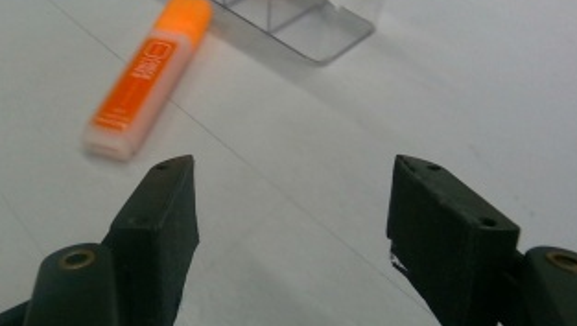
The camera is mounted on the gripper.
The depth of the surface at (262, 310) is 6in.
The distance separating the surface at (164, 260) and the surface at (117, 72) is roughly 7in.
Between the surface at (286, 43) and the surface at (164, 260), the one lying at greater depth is the surface at (286, 43).
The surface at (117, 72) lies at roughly 9in from the camera.
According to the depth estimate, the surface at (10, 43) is 9in from the camera.
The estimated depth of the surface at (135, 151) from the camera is 8in.
